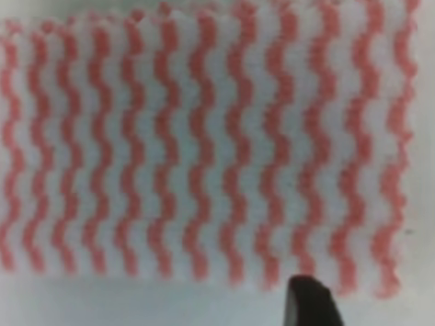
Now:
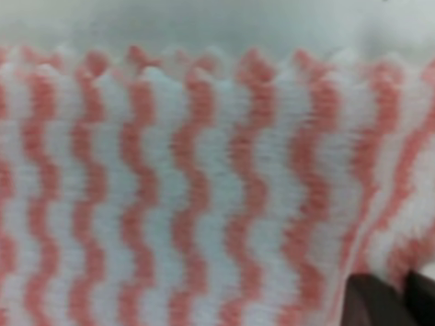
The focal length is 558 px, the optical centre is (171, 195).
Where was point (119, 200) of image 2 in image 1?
[151, 103]
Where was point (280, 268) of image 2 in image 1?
[263, 140]
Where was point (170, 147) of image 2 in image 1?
[188, 64]
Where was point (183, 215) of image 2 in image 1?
[196, 110]
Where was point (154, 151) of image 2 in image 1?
[175, 67]
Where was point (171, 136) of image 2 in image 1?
[186, 56]
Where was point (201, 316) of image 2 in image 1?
[210, 179]
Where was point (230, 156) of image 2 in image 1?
[227, 66]
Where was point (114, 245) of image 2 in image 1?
[149, 135]
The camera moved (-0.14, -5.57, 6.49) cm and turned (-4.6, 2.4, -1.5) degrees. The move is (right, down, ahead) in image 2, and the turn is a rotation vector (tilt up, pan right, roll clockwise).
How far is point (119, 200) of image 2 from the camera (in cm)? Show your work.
Same point in image 1: (151, 103)
Lens distortion: small
Corrected for the turn = (151, 103) rotated by (4.6, -2.4, 1.5) degrees = (130, 55)
Disparity in y = 55 - 200 = -145 px
Pixels from centre = 55 - 195 = -140 px
Depth = (focal length * move down - pixels from centre * move ahead) / disparity = (558 * (-5.57) - (-140) * 6.49) / (-145) = (-3108.06 - (-908.6)) / (-145) = -2199.46 / (-145) = 15.2 cm
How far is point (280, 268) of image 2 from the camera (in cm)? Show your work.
Same point in image 1: (263, 140)
Lens distortion: small
Corrected for the turn = (263, 140) rotated by (4.6, -2.4, 1.5) degrees = (242, 97)
Disparity in y = 97 - 268 = -171 px
Pixels from centre = 97 - 195 = -98 px
Depth = (focal length * move down - pixels from centre * move ahead) / disparity = (558 * (-5.57) - (-98) * 6.49) / (-171) = (-3108.06 - (-636.02)) / (-171) = -2472.04 / (-171) = 14.5 cm
